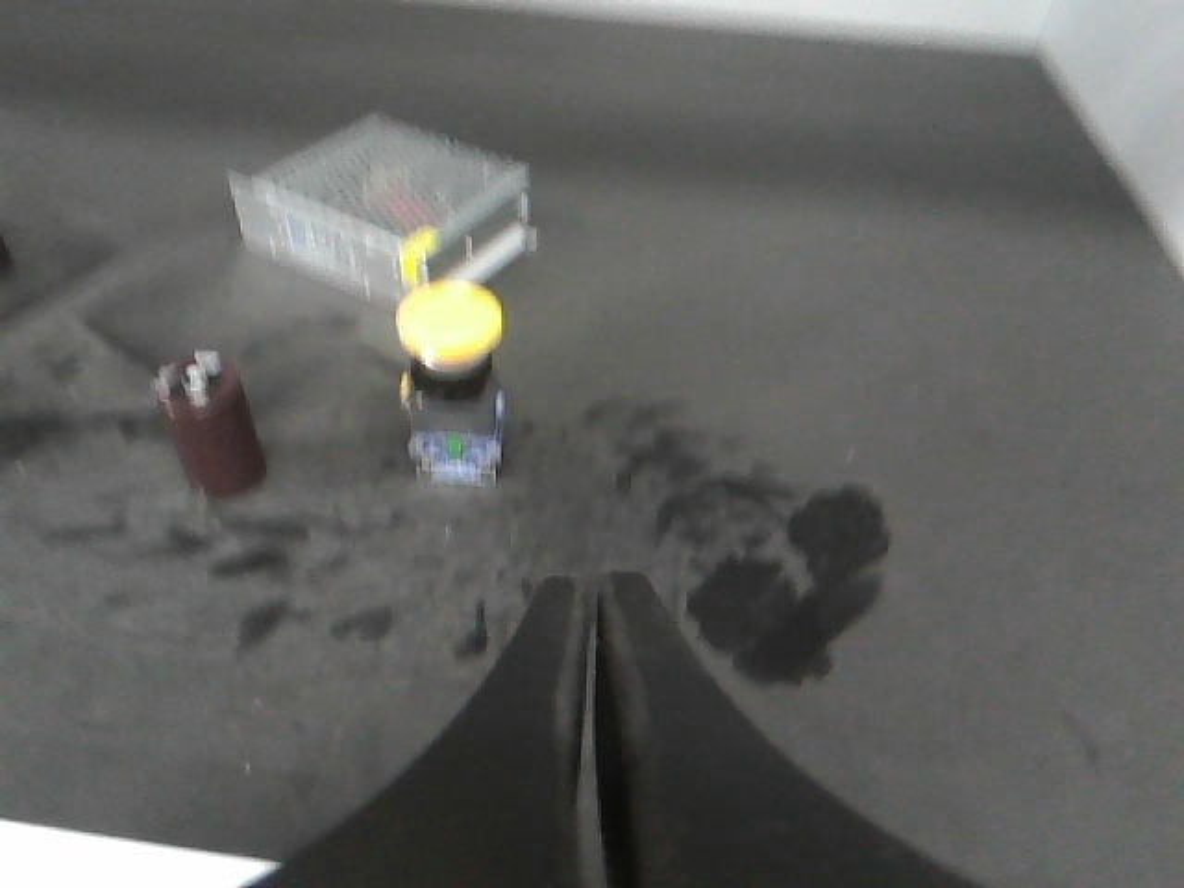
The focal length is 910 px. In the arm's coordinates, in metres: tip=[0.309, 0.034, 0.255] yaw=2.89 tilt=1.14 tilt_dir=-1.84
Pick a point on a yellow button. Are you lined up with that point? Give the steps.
Yellow button: at (450, 319)
Where the gripper would land if lowered straight down: below the picture
Offset right in the picture ≈ -0.044 m
Offset up in the picture ≈ 0.199 m
Picture right, in the arm's axes = (cos(yaw), sin(yaw)) = (cos(2.89), sin(2.89)) = (-0.969, 0.249)
Picture up, in the arm's axes = (-sin(yaw), cos(yaw)) = (-0.249, -0.969)
Move = offset right · picture right + offset up · picture up = -0.044 · (-0.969, 0.249) + 0.199 · (-0.249, -0.969) = (-0.007, -0.204) m
New position = tip + move = (0.309, 0.034) + (-0.007, -0.204) = (0.302, -0.170) m
Distance to move = √((-0.007)² + (-0.204)²) = 0.204 m
Lined up (within 0.02 m)? 0.204 ≥ 0.02, so no
